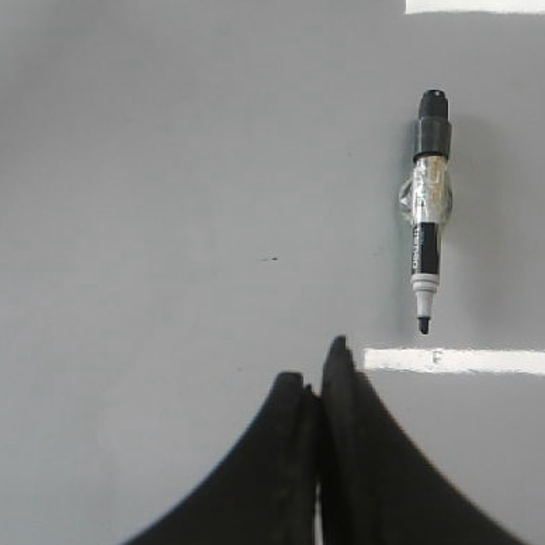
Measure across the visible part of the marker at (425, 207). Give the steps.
True size ≈ 13.6 cm
Edge pixels: (425, 93), (425, 333)
Size in pixels = 333 − 93 = 240 px
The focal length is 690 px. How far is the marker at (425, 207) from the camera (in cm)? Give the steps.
Depth = focal length × true size / size in pixels = 690 × 13.6 / 240 = 39.1 cm
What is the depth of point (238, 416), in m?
0.365
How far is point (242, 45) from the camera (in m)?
0.411
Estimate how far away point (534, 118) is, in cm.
40.2
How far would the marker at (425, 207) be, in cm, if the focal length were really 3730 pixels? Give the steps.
Depth = focal length × true size / size in pixels = 3730 × 13.6 / 240 = 211.4 cm
